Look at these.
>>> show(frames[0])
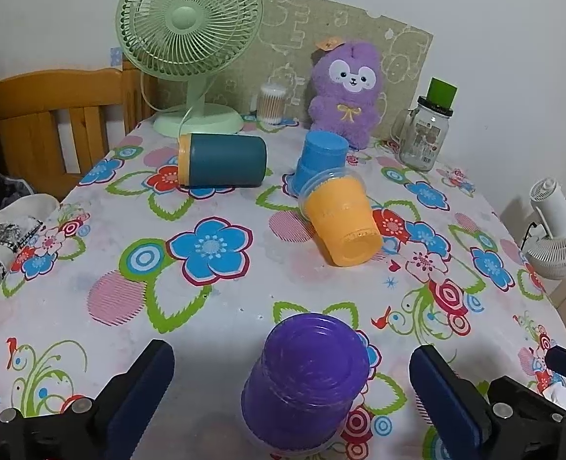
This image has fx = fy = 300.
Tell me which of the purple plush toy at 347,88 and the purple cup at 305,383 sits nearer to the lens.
The purple cup.

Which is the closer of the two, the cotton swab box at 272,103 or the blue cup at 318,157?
The blue cup.

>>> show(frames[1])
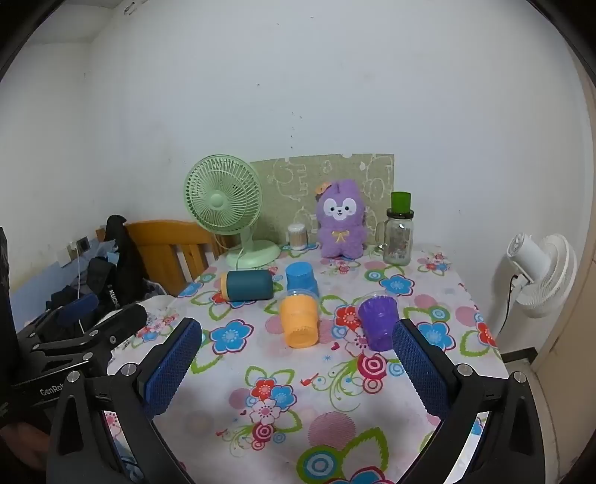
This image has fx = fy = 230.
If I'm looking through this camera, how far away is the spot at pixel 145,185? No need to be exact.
81 centimeters.

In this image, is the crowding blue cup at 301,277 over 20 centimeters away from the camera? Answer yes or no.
Yes.

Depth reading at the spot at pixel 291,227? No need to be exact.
71 centimeters.

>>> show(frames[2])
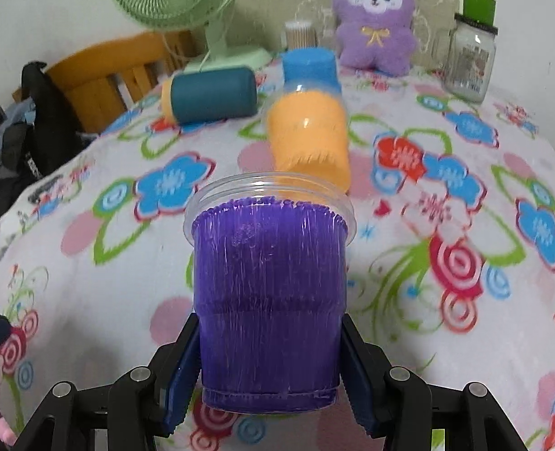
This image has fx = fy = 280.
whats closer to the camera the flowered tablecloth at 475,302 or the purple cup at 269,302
The purple cup.

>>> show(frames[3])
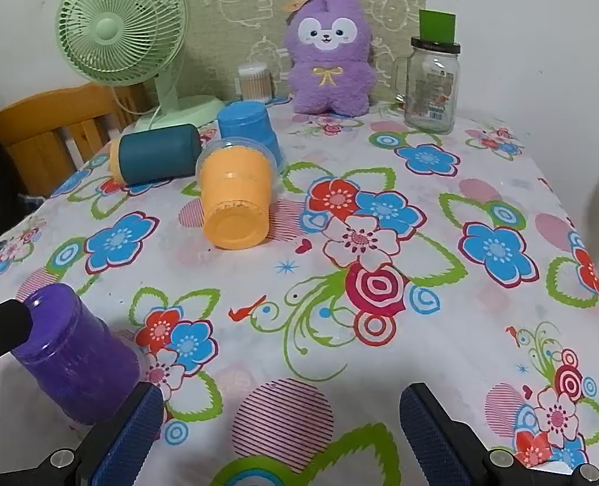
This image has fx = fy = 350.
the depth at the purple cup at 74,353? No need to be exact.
14 centimeters.

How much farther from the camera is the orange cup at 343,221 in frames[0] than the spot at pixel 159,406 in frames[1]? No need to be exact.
22 centimeters.

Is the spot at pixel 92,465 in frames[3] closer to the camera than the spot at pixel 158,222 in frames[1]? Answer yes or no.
Yes.

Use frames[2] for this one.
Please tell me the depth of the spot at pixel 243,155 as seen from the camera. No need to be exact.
26 centimeters.

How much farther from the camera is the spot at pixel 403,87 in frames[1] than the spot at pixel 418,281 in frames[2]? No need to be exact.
31 centimeters.

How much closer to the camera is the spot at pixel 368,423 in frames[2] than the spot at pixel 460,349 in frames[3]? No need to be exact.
14 centimeters.

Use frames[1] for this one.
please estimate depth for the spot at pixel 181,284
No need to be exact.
95 centimeters.

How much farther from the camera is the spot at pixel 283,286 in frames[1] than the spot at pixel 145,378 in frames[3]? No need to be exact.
34 centimeters.

